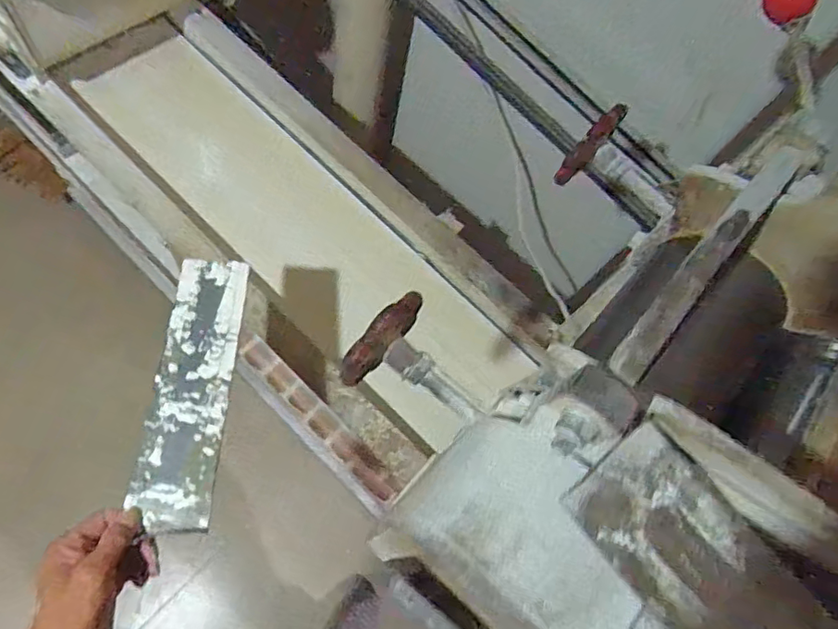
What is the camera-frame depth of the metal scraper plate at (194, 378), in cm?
58.6
